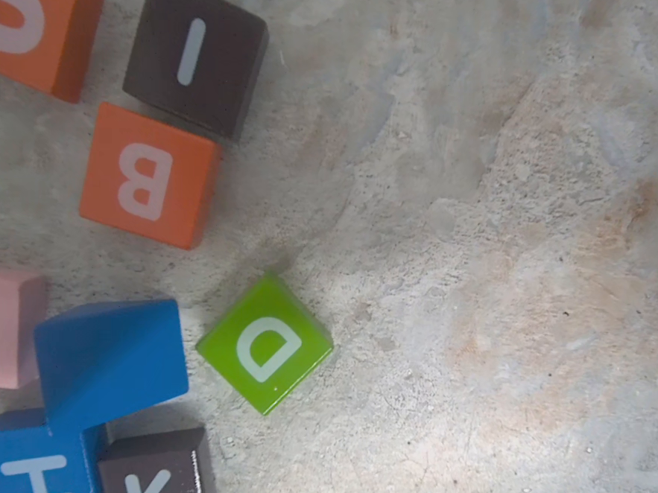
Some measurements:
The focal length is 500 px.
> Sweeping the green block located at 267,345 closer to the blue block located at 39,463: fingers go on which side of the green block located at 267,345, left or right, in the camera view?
right
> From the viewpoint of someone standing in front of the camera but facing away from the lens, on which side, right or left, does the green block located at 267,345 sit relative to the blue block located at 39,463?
right
